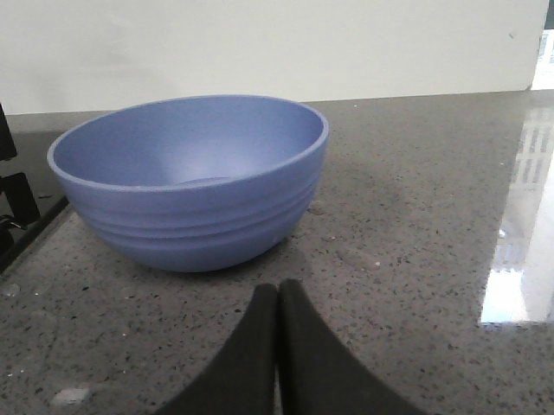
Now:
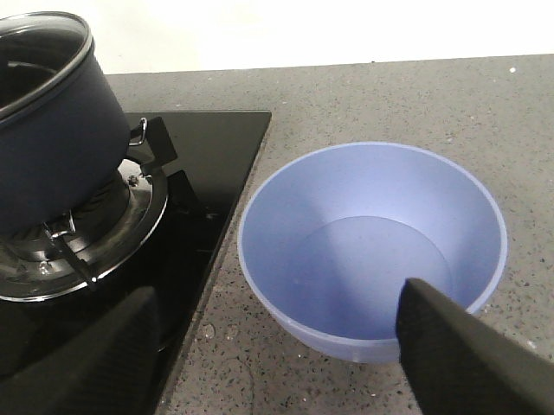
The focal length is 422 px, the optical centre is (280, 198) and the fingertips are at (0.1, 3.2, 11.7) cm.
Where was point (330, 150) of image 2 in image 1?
[171, 101]
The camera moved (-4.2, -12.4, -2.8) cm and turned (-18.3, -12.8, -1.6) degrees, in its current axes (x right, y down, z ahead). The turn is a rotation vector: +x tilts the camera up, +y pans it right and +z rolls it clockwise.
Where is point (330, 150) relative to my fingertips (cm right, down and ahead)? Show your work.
Same point in image 1: (171, 101)
Lens distortion: small
With the camera's turn undone = (171, 101) rotated by (18.3, 12.8, 1.6) degrees = (265, -54)
Parallax in y = -54 - 150 = -204 px
Pixels from centre = -54 - 198 = -252 px
Depth = (focal length * move down - pixels from centre * move ahead) / parallax = (422 * (-12.4) - (-252) * (-2.8)) / (-204) = (-5232.8 - 705.6) / (-204) = -5938.4 / (-204) = 29.1 cm
Right of the camera = (x - centre x) * depth / focal length = (330 - 280) * 29.1 / 422 = 3.4 cm
Down from the camera = (y - centre y) * depth / focal length = (150 - 198) * 29.1 / 422 = -3.3 cm
From the fingertips = (right, down, depth) - fingertips = (3.4, -3.3, 29.1) - (0.1, 3.2, 11.7) = (3.3, -6.5, 17.4) cm
Is that point where the fingertips would close? no
